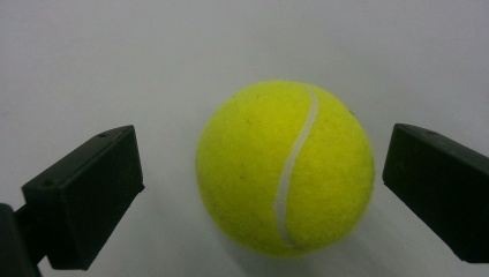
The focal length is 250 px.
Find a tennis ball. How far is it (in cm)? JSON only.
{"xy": [284, 161], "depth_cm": 6.9}
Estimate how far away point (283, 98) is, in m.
0.078
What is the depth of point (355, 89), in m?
0.142
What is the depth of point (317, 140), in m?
0.071
